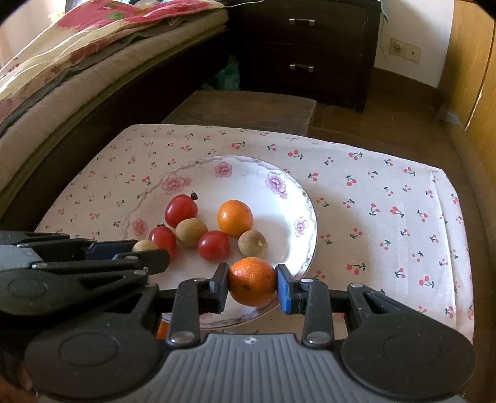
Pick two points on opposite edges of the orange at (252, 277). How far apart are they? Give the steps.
Actual size ≈ 3.0 cm
Endpoints: (252, 257), (252, 306)
Apparent size = 306 - 257 = 49 px
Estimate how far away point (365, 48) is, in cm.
58.8
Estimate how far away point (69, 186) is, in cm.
30.2
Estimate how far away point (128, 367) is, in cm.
4.0
